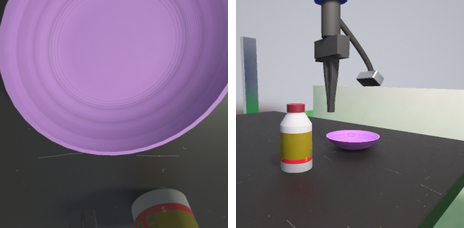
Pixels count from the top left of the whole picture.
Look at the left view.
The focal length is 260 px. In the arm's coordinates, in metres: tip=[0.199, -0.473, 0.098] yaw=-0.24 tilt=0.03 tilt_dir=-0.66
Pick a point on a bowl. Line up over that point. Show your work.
Bowl: pixel (118, 68)
Where the gripper would land: (78, 127)
Offset right in the picture ~ 0.026 m
Offset up in the picture ~ 0.034 m
Picture right, in the arm's axes = (cos(yaw), sin(yaw)) = (cos(-0.24), sin(-0.24)) = (0.971, -0.238)
Picture up, in the arm's axes = (-sin(yaw), cos(yaw)) = (0.238, 0.971)
Move = offset right * picture right + offset up * picture up = 0.026 * (0.971, -0.238) + 0.034 * (0.238, 0.971) = (0.033, 0.027) m
New position = tip + move = (0.199, -0.473) + (0.033, 0.027) = (0.232, -0.446) m
Distance to move = sqrt(0.033**2 + 0.027**2) = 0.043 m
Lined up before the move (within 0.02 m)? 0.043 >= 0.02, so no
